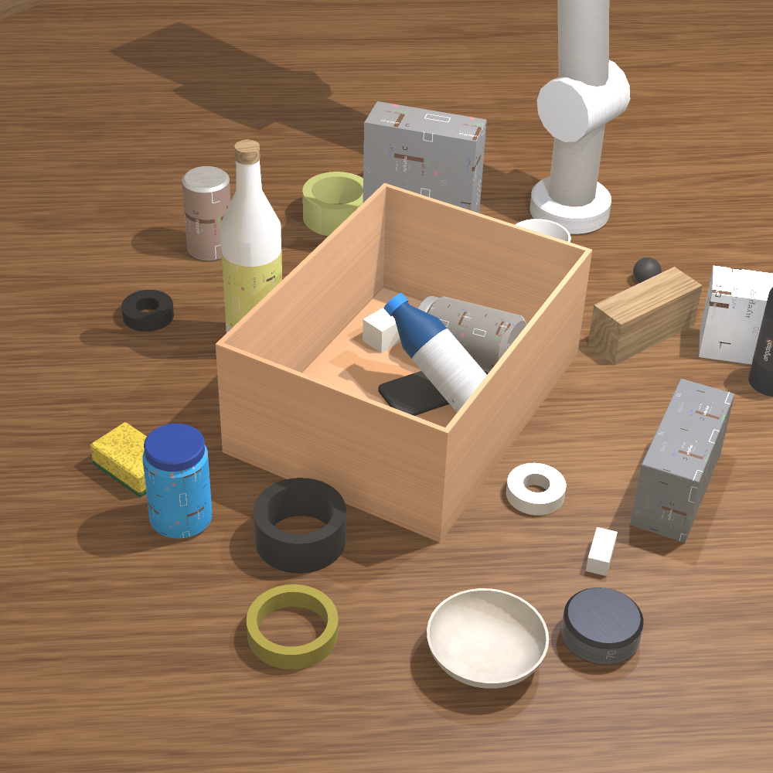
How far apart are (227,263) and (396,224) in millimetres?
258

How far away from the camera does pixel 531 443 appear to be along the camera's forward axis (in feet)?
5.92

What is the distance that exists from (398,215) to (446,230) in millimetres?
72

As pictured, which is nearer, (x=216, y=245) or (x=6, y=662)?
(x=6, y=662)

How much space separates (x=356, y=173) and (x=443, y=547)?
80.5 centimetres

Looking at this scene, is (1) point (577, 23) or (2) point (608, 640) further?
(1) point (577, 23)

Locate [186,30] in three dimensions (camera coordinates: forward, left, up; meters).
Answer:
(2.623, 0.361, 0.643)

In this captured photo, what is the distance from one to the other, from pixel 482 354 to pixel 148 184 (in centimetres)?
68.5

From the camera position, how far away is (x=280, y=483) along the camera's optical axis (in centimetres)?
167.0

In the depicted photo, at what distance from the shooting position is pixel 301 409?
1.66m

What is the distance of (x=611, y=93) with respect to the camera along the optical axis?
204.5 cm

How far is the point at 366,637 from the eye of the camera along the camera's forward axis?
1562 millimetres

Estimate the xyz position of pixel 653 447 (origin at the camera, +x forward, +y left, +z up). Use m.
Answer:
(1.657, -0.305, -0.070)

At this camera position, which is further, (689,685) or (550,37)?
(550,37)

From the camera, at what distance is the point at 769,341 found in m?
1.84

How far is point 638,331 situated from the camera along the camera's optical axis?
6.286 feet

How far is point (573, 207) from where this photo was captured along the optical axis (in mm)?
2149
